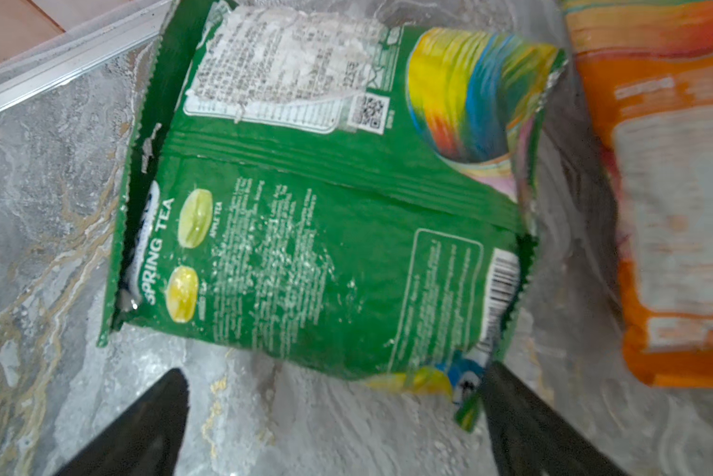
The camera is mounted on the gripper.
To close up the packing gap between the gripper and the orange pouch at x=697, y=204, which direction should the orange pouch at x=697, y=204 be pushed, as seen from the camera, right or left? left
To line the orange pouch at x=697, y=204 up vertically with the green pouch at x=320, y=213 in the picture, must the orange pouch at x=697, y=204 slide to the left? yes
